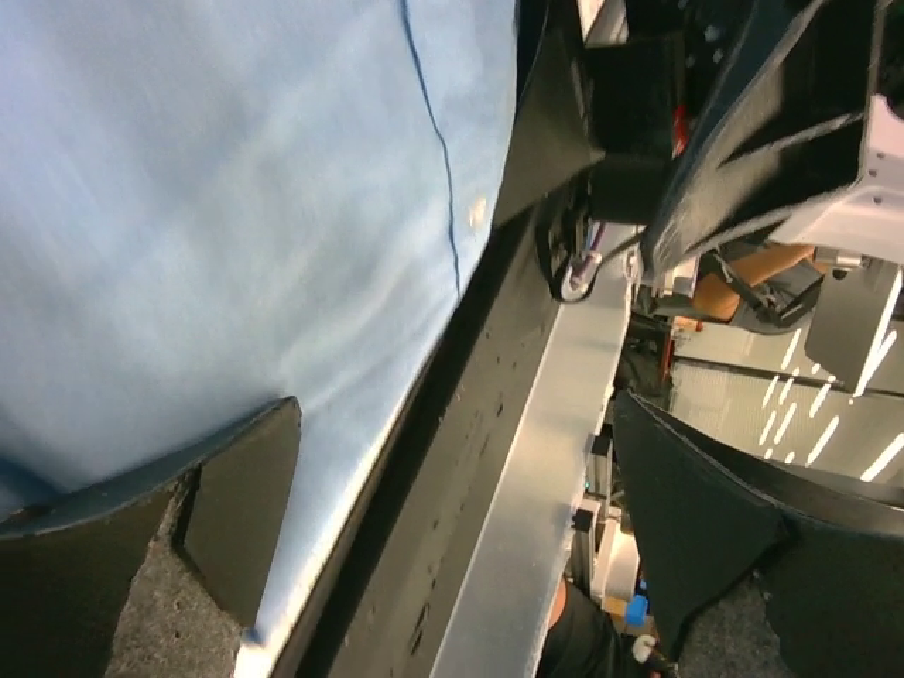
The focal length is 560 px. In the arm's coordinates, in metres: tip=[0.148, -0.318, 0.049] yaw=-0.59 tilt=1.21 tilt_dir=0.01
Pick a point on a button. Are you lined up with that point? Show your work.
Button: at (478, 211)
Going straight down, the gripper lands at: (343, 389)
Error right in the image: about 0.042 m
Error up in the image: about 0.049 m
Image right, in the arm's axes = (cos(yaw), sin(yaw)) = (cos(-0.59), sin(-0.59)) = (0.831, -0.556)
Image up, in the arm's axes = (-sin(yaw), cos(yaw)) = (0.556, 0.831)
Move = error right * image right + error up * image up = 0.042 * (0.831, -0.556) + 0.049 * (0.556, 0.831) = (0.062, 0.017) m
New position = tip + move = (0.148, -0.318) + (0.062, 0.017) = (0.210, -0.301) m
Distance to move = sqrt(0.062^2 + 0.017^2) = 0.064 m
Lined up (within 0.02 m)? 0.064 >= 0.02, so no
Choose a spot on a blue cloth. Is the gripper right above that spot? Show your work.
Blue cloth: at (249, 189)
Going straight down, the gripper lands at: (343, 389)
Error right in the image: about -0.022 m
Error up in the image: about 0.058 m
Image right, in the arm's axes = (cos(yaw), sin(yaw)) = (cos(-0.59), sin(-0.59)) = (0.831, -0.556)
Image up, in the arm's axes = (-sin(yaw), cos(yaw)) = (0.556, 0.831)
Move = error right * image right + error up * image up = -0.022 * (0.831, -0.556) + 0.058 * (0.556, 0.831) = (0.014, 0.060) m
New position = tip + move = (0.148, -0.318) + (0.014, 0.060) = (0.162, -0.258) m
Distance to move = sqrt(0.014^2 + 0.060^2) = 0.062 m
Lined up (within 0.02 m)? 0.062 >= 0.02, so no
